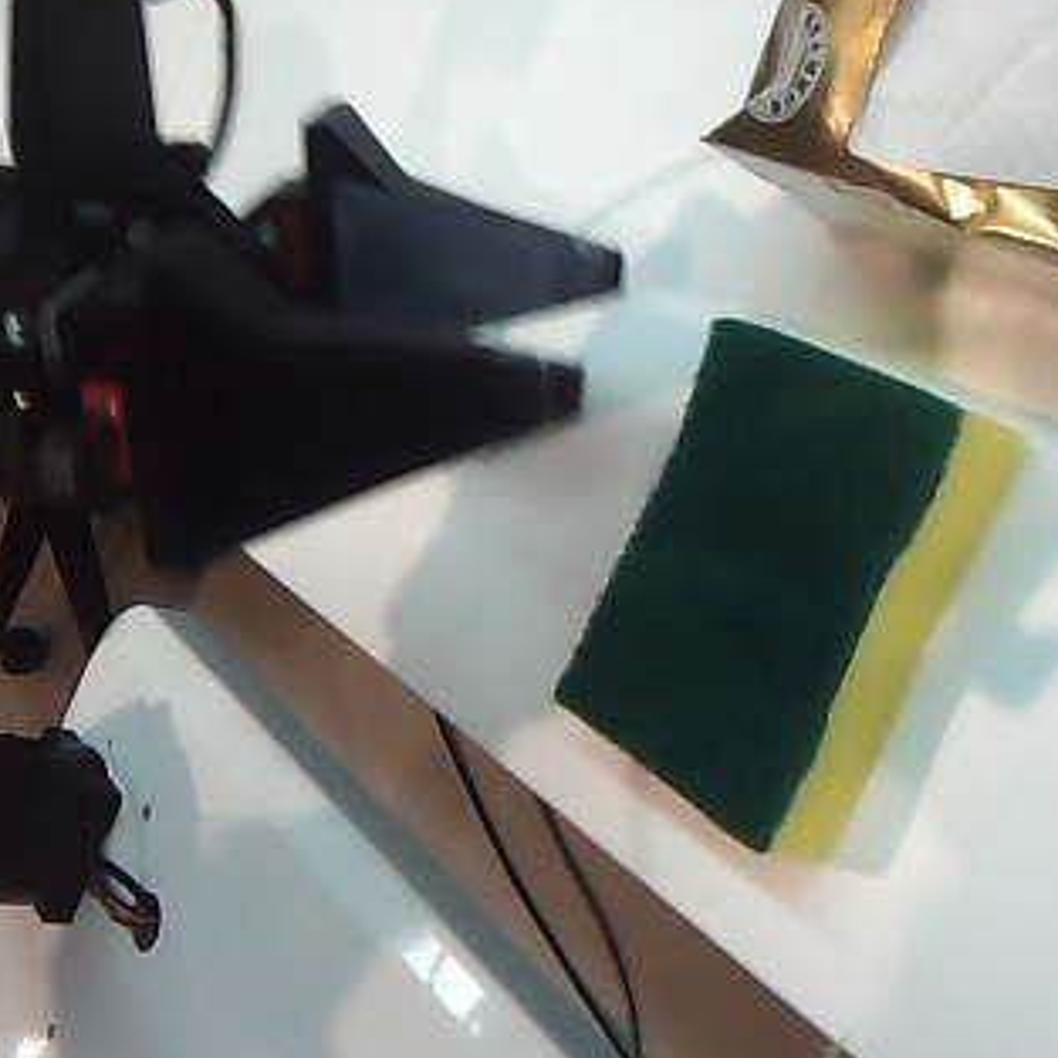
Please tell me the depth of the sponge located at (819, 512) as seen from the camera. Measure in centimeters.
32.6 cm.
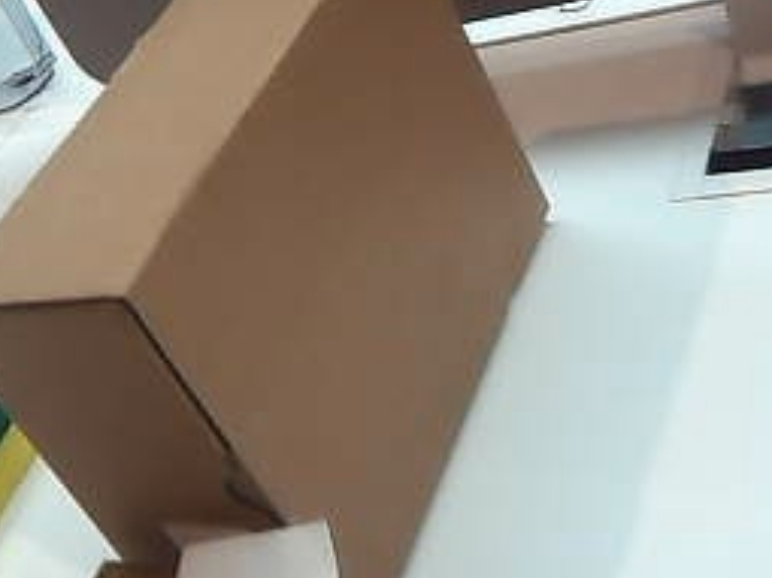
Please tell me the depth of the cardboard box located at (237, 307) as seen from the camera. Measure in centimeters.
43.7 cm.
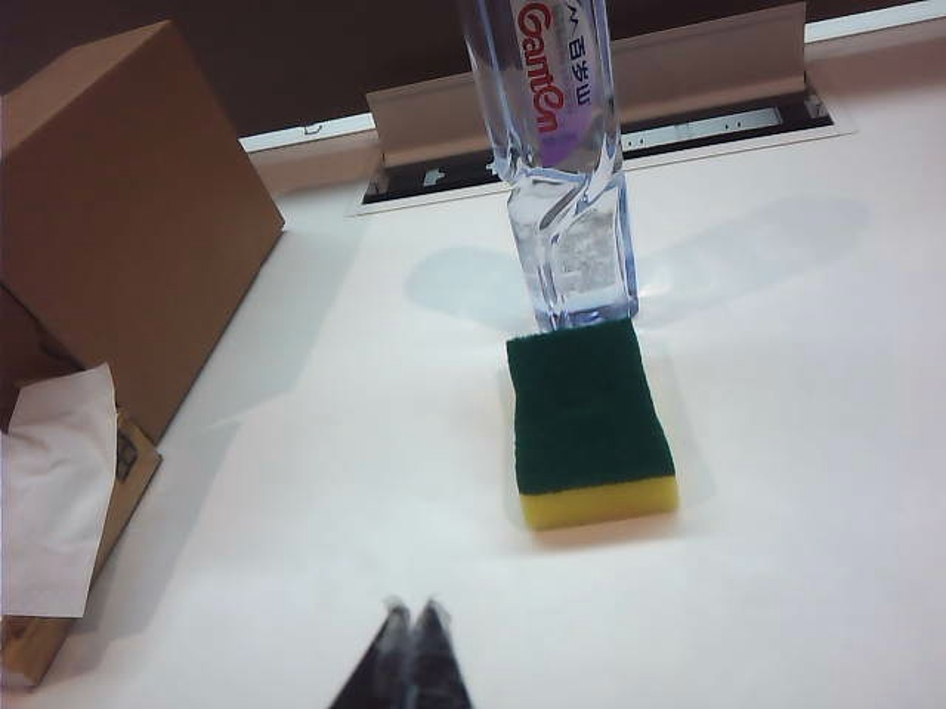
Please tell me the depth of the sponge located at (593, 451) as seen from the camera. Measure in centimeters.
30.3 cm.
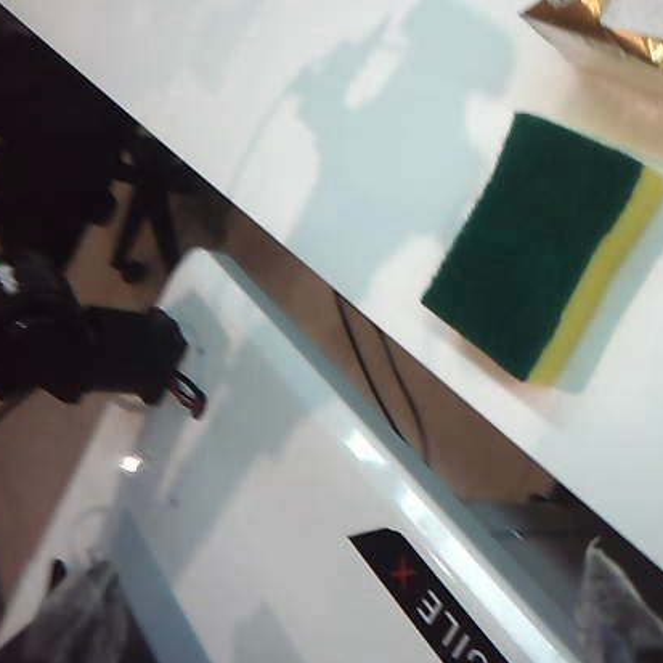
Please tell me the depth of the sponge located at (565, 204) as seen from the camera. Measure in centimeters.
30.2 cm.
